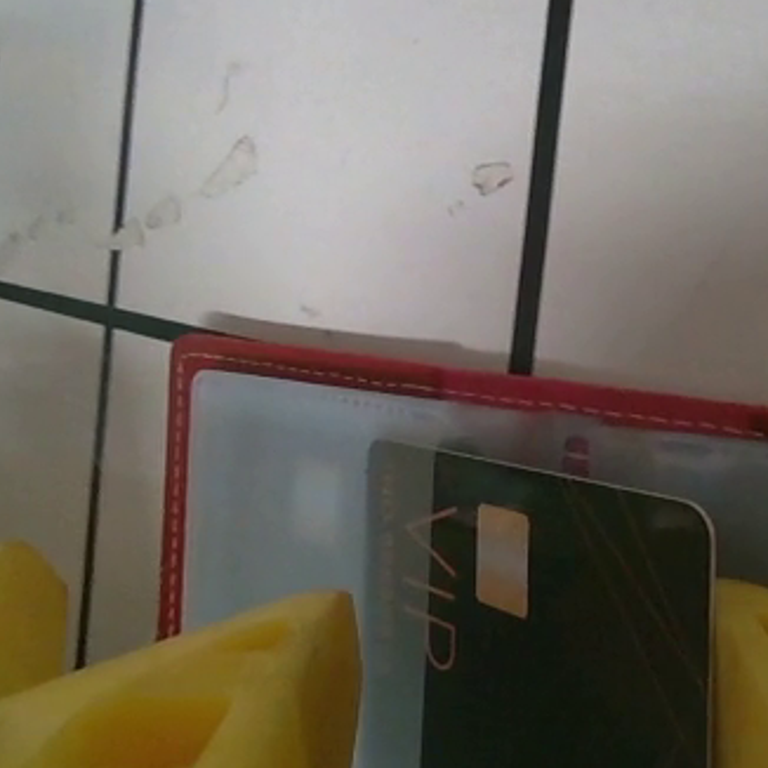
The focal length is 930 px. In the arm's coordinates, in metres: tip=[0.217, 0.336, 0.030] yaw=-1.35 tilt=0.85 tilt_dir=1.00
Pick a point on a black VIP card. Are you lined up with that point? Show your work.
Black VIP card: pixel (559, 660)
Where the gripper would land if lowered vertically: (556, 623)
Offset right in the image: about 0.000 m
Offset up in the image: about -0.004 m
Image right, in the arm's axes = (cos(yaw), sin(yaw)) = (cos(-1.35), sin(-1.35)) = (0.219, -0.976)
Image up, in the arm's axes = (-sin(yaw), cos(yaw)) = (0.976, 0.219)
Move = offset right * image right + offset up * image up = 0.000 * (0.219, -0.976) + (-0.004) * (0.976, 0.219) = (-0.004, -0.001) m
New position = tip + move = (0.217, 0.336) + (-0.004, -0.001) = (0.213, 0.335) m
Distance to move = sqrt((-0.004)^2 + (-0.001)^2) = 0.004 m
Lined up (within 0.02 m)? 0.004 < 0.02, so yes
